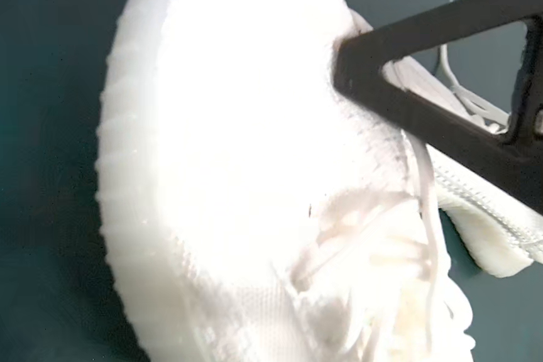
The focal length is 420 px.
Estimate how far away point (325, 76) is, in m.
0.144
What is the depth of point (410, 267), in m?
0.153
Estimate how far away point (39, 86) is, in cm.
13.4
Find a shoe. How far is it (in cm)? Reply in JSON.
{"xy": [296, 306], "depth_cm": 12.5}
